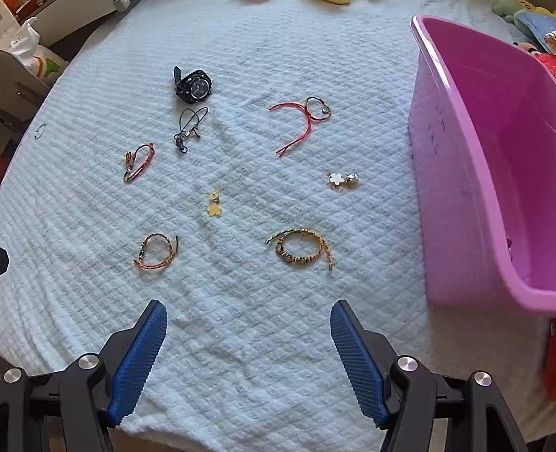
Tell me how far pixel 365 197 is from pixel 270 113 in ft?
0.679

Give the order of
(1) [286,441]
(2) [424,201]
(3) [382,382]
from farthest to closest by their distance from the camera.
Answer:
(2) [424,201]
(1) [286,441]
(3) [382,382]

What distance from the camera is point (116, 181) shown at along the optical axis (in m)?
0.429

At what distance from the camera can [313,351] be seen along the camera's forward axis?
0.300 metres

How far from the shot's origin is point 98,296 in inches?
13.84

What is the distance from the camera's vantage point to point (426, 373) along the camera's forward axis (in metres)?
0.069

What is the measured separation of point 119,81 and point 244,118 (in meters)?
0.397

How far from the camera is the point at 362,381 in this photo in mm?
81

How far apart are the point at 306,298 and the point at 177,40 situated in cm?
68.7

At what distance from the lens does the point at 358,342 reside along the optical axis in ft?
0.296

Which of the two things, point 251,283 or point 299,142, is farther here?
point 299,142

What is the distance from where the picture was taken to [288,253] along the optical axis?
13.82 inches

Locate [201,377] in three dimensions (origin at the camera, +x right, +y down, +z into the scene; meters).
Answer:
(-0.090, 0.185, 0.299)

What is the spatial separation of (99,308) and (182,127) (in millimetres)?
333

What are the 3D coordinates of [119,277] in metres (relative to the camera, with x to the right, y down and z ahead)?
(-0.231, 0.074, 0.361)

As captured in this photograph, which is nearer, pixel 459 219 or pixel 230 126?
pixel 459 219

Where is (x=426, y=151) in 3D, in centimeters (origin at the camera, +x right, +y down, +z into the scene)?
(18.6, -9.3, 30.8)

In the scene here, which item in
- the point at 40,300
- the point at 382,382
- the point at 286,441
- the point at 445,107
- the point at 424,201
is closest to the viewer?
the point at 382,382

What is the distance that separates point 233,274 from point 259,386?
14.2cm

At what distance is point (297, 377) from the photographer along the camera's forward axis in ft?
0.957

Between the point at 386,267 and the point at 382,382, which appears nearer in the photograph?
the point at 382,382

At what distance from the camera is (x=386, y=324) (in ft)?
0.988

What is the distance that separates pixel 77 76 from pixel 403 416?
99.1 centimetres
